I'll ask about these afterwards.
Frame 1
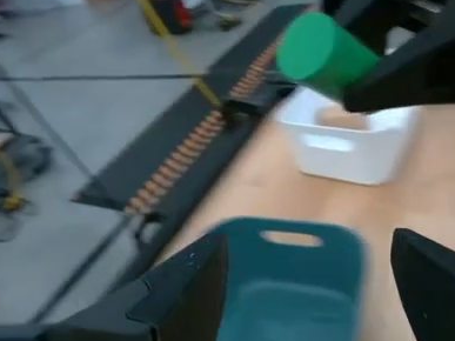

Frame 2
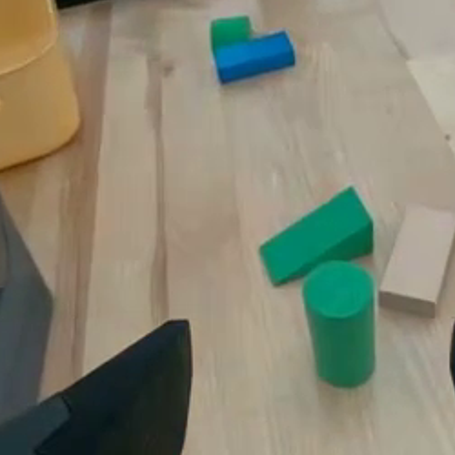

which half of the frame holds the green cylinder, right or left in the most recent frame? right
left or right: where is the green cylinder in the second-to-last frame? right
